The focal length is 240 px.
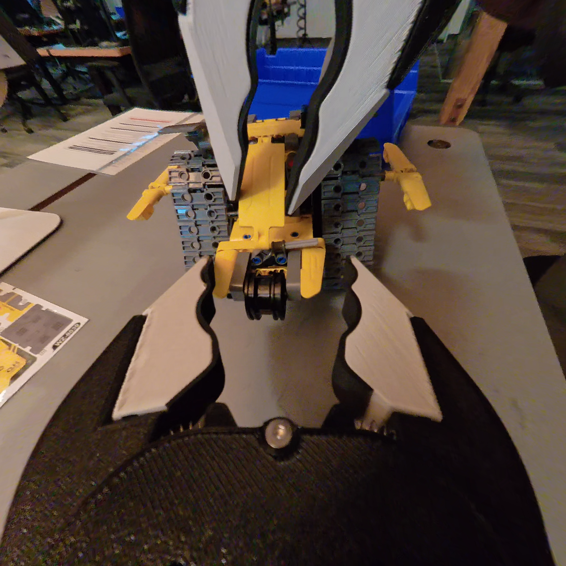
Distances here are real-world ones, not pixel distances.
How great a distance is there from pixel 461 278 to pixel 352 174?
0.518 ft

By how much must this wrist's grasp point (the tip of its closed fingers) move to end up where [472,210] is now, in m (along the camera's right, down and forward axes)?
(0.225, -0.071, 0.130)

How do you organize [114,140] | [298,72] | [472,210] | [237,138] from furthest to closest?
[114,140] → [298,72] → [472,210] → [237,138]

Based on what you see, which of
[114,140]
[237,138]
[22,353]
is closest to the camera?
[237,138]

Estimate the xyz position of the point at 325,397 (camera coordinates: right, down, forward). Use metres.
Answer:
(0.029, 0.080, 0.165)

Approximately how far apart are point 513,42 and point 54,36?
507.1 cm

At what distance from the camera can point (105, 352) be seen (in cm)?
7.6

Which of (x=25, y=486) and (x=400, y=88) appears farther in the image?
(x=400, y=88)

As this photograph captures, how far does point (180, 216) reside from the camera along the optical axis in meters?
0.16

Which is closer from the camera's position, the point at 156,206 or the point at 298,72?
the point at 156,206

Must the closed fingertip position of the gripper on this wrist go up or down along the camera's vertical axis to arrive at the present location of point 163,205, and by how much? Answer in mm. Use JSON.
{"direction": "up", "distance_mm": 92}

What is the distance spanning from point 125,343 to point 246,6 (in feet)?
0.36

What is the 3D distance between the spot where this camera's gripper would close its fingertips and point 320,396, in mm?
98

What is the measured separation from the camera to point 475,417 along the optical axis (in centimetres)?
5.9

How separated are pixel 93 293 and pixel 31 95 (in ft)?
17.36

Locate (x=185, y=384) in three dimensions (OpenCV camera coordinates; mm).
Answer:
(-27, 28, 66)

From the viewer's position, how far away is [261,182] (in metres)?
0.13

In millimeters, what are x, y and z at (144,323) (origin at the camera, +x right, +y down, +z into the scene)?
(-50, 15, 86)

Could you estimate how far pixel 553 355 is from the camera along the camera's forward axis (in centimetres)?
17.4

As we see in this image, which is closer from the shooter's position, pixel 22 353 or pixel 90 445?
pixel 90 445

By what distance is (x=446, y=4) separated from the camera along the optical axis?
0.07 m

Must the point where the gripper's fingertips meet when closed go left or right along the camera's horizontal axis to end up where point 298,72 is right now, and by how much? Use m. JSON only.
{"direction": "right", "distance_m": 0.030}

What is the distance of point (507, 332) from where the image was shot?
0.19 meters

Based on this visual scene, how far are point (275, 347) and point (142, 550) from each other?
0.505 ft

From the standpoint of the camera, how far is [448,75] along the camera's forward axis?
3.04m

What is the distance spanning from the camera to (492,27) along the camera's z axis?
1.69 meters

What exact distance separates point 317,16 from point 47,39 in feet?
14.43
